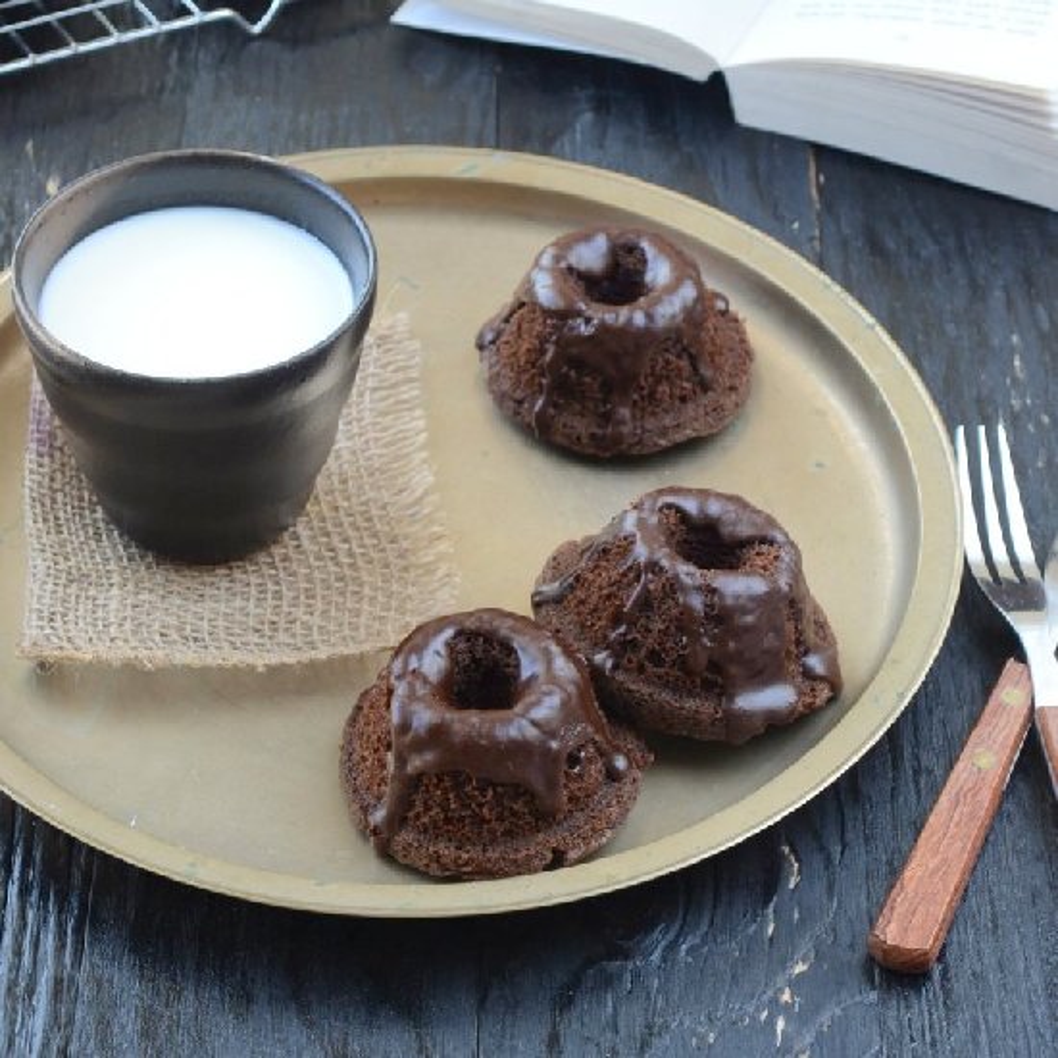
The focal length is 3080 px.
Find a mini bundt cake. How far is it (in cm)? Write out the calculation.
Pixel: (691, 616)
Edges: (553, 554), (837, 685)
Apparent size = √((837 − 553)² + (685 − 554)²) = 313 px
Real size ≈ 7.3 cm
Depth = focal length × real size / apparent size = 3080 × 7.3 / 313 = 71.8 cm
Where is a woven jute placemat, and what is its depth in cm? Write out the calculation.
Pixel: (272, 589)
Edges: (25, 608), (437, 501)
Apparent size = √((437 − 25)² + (608 − 501)²) = 426 px
Real size ≈ 10.4 cm
Depth = focal length × real size / apparent size = 3080 × 10.4 / 426 = 75.2 cm
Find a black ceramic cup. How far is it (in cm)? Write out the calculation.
Pixel: (199, 424)
Edges: (187, 151), (210, 558)
Apparent size = √((210 − 187)² + (558 − 151)²) = 408 px
Real size ≈ 9.7 cm
Depth = focal length × real size / apparent size = 3080 × 9.7 / 408 = 73.2 cm
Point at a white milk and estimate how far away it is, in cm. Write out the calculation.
Pixel: (195, 291)
Edges: (41, 299), (349, 287)
Apparent size = √((349 − 41)² + (299 − 287)²) = 308 px
Real size ≈ 7.3 cm
Depth = focal length × real size / apparent size = 3080 × 7.3 / 308 = 73.0 cm
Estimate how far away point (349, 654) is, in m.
0.739
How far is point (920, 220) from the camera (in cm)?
91.4
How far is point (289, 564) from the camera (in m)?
0.765
